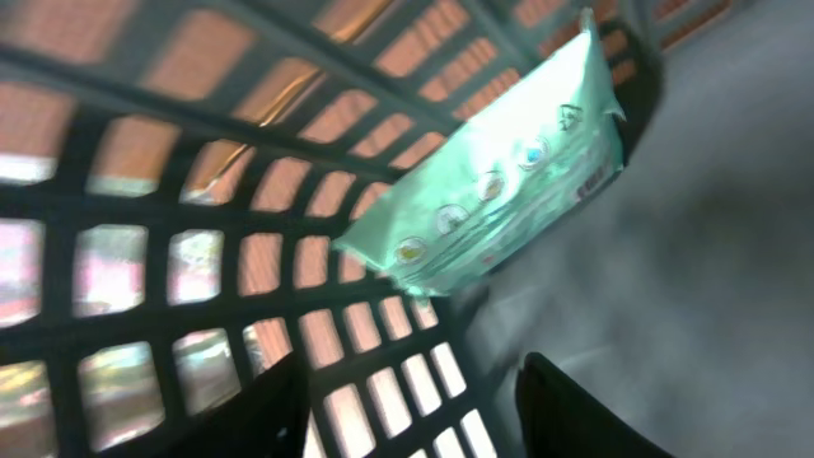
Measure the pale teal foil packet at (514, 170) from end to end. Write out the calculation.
Actual size ≈ 10.3 cm
Edges: (394, 280), (611, 83)
Size in pixels = √((611 − 394)² + (280 − 83)²) = 293 px
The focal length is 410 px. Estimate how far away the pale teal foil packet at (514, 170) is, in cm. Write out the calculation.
Depth = focal length × actual size / size in pixels = 410 × 10.3 / 293 = 14.4 cm
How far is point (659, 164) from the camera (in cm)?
18.0
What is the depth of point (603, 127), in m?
0.142
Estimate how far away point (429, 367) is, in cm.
19.6
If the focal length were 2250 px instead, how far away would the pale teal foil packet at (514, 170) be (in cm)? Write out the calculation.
Depth = focal length × actual size / size in pixels = 2250 × 10.3 / 293 = 79.1 cm
